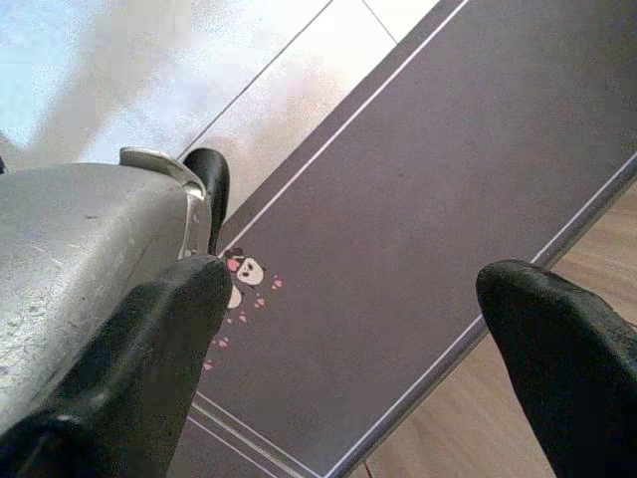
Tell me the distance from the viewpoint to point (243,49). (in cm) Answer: Its depth is about 54.6 centimetres.
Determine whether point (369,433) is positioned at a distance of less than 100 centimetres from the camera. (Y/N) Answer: Y
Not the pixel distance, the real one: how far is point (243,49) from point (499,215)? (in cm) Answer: Estimated: 46.0 centimetres.
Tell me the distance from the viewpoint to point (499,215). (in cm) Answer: Looks like 64.6 centimetres.
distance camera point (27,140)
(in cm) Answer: Its depth is about 52.8 centimetres.
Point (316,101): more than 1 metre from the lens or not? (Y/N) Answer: N
